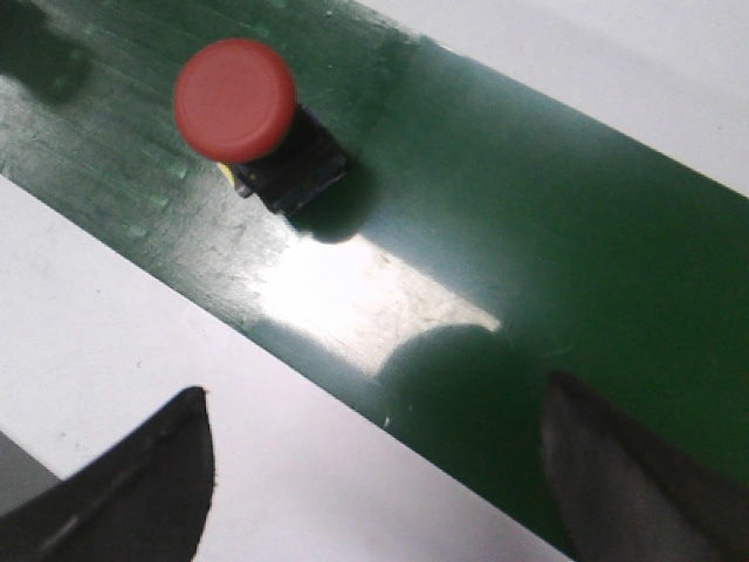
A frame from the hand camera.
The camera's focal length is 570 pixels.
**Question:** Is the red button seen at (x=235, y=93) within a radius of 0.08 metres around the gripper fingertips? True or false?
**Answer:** False.

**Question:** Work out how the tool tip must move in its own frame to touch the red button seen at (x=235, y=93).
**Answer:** 0.043 metres left, then 0.059 metres up, then 0.079 metres forward.

